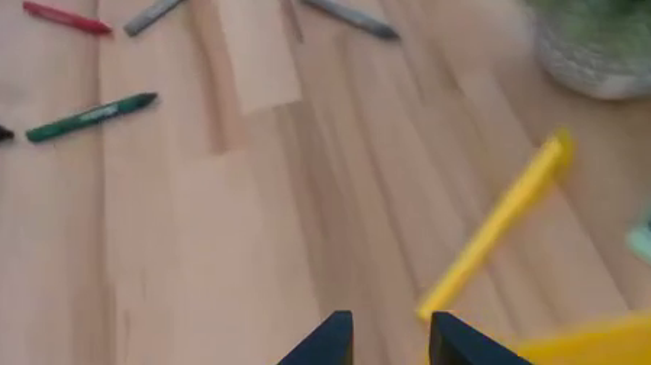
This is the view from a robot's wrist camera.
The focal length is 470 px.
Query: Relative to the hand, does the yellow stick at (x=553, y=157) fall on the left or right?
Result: Right.
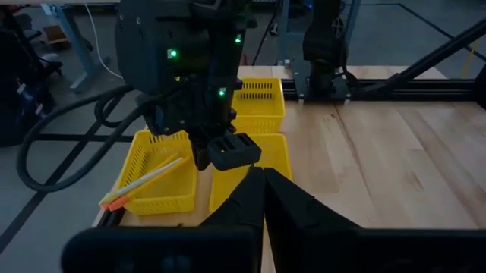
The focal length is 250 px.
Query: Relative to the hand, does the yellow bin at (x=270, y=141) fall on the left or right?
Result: Right.
